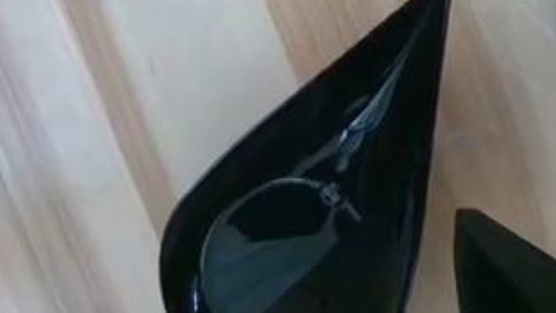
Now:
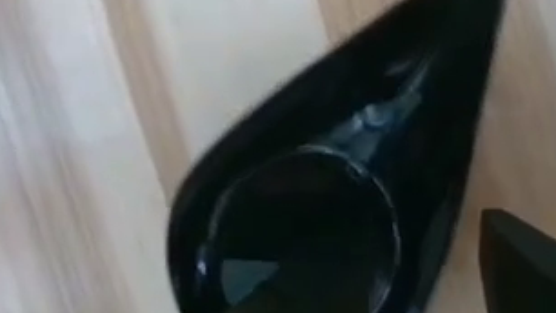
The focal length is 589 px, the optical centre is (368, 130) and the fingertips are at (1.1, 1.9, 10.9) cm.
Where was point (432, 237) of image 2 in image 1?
[402, 250]
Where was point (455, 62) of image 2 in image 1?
[409, 96]
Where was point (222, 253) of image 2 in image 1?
[211, 283]
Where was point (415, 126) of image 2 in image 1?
[379, 153]
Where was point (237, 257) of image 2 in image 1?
[225, 284]
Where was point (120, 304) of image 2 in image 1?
out of view
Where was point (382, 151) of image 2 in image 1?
[352, 177]
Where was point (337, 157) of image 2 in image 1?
[309, 187]
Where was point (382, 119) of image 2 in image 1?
[346, 152]
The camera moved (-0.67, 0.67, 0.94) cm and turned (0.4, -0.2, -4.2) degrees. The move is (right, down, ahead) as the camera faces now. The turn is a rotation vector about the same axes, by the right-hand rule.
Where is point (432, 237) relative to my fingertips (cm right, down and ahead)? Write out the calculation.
Match in image 1: (402, 250)
Lens distortion: small
Corrected for the turn = (402, 250) rotated by (-0.4, 0.2, 4.2) degrees = (395, 257)
Disparity in x = 395 - 432 = -37 px
Pixels from centre = 395 - 368 = 27 px
Depth = (focal length · move right - pixels from centre · move ahead) / disparity = (589 · (-0.67) - 27 · 0.94) / (-37) = (-394.63 - 25.38) / (-37) = -420.01 / (-37) = 11.4 cm
Right of the camera = (x - centre x) · depth / focal length = (432 - 368) · 11.4 / 589 = 1.2 cm
Down from the camera = (y - centre y) · depth / focal length = (237 - 130) · 11.4 / 589 = 2.1 cm
Offset = (right, down, depth) - fingertips = (1.2, 2.1, 11.4) - (1.1, 1.9, 10.9) = (0.1, 0.2, 0.5) cm
Between the fingers? yes
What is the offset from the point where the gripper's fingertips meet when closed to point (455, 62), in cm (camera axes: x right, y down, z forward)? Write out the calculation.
Match in image 1: (409, 96)
Lens distortion: small
Corrected for the turn = (409, 96) rotated by (-0.4, 0.2, 4.2) degrees = (413, 103)
Disparity in x = 413 - 455 = -42 px
Pixels from centre = 413 - 368 = 45 px
Depth = (focal length · move right - pixels from centre · move ahead) / disparity = (589 · (-0.67) - 45 · 0.94) / (-42) = (-394.63 - 42.3) / (-42) = -436.93 / (-42) = 10.4 cm
Right of the camera = (x - centre x) · depth / focal length = (455 - 368) · 10.4 / 589 = 1.5 cm
Down from the camera = (y - centre y) · depth / focal length = (62 - 130) · 10.4 / 589 = -1.2 cm
Offset = (right, down, depth) - fingertips = (1.5, -1.2, 10.4) - (1.1, 1.9, 10.9) = (0.4, -3.1, -0.5) cm
Between the fingers? no
